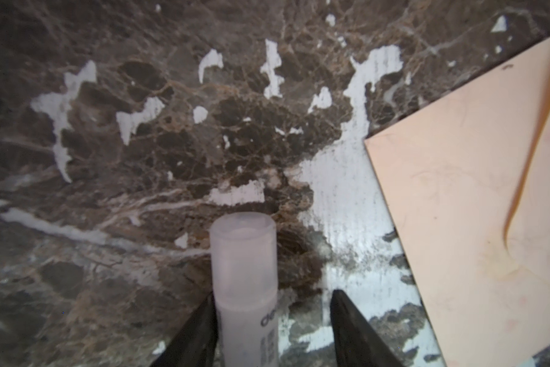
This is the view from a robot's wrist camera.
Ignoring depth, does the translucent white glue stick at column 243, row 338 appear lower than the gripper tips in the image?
Yes.
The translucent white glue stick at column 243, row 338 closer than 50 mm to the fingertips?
Yes.
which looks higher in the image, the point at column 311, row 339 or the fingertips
The fingertips.
